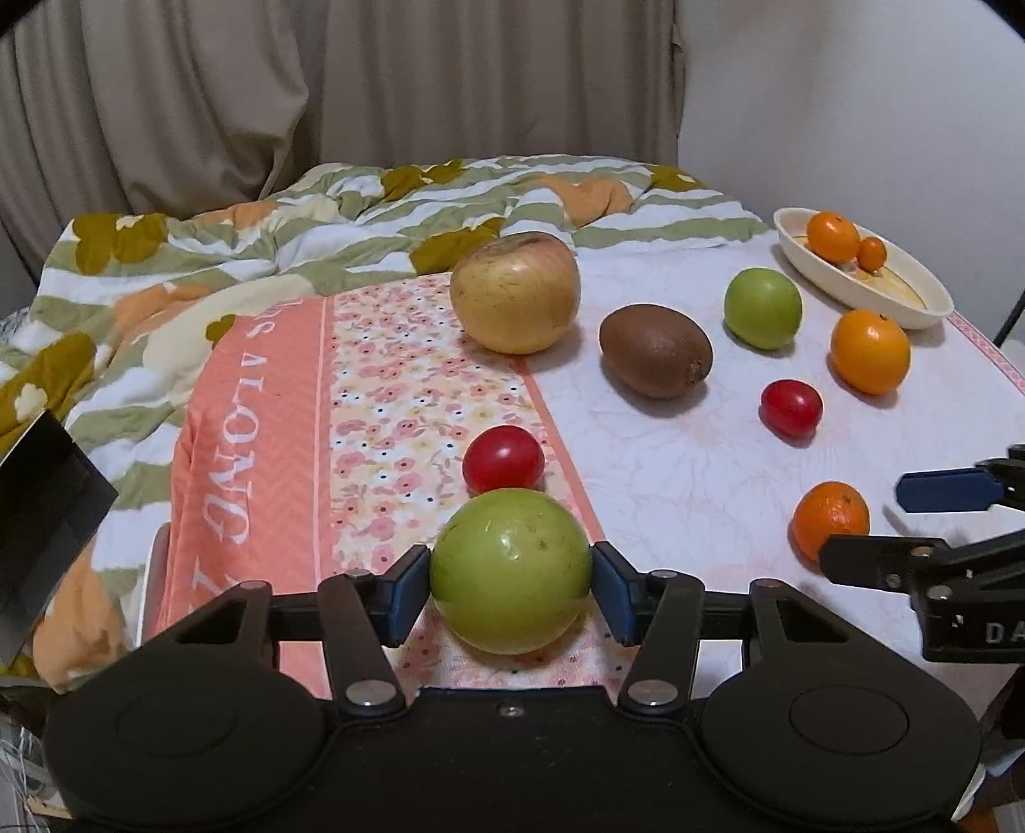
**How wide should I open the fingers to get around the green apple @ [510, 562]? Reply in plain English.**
From the image, the width of the green apple @ [510, 562] is estimated at 4.6 cm.

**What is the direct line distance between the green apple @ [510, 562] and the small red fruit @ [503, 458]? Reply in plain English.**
The distance separating the green apple @ [510, 562] and the small red fruit @ [503, 458] is roughly 7.0 cm.

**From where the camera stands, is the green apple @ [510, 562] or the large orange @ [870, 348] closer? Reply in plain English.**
The nearer to the camera, of the green apple @ [510, 562] and the large orange @ [870, 348], is the green apple.

